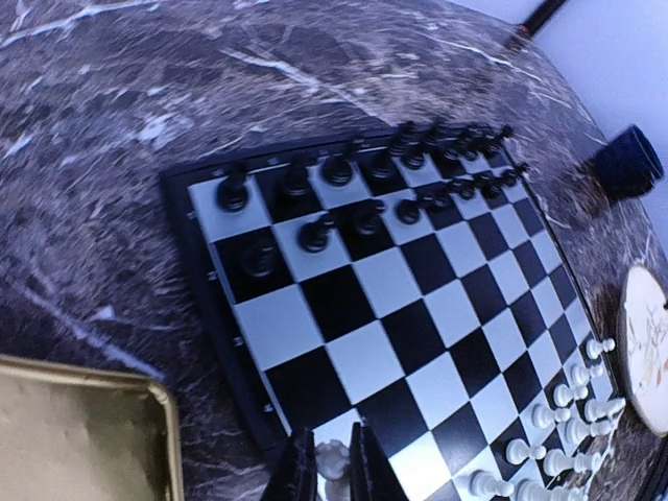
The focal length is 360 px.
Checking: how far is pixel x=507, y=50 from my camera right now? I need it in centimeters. 45.3 centimeters
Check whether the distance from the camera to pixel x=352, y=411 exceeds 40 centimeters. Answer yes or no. no
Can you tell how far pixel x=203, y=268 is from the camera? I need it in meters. 0.156 meters
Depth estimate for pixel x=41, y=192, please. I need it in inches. 6.0 inches
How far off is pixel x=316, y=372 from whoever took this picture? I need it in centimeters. 15.5 centimeters
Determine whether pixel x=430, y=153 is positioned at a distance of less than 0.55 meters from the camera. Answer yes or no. yes
